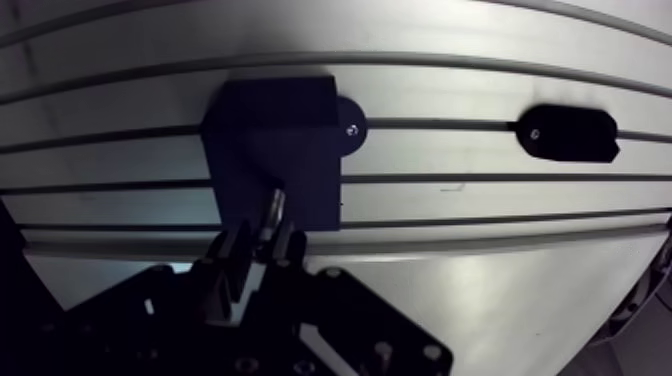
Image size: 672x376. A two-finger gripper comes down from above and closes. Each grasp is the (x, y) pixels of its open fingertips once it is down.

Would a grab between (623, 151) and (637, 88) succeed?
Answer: No

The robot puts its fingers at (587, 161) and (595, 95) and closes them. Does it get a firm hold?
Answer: Yes

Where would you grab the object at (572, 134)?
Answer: [[562, 165], [586, 93]]

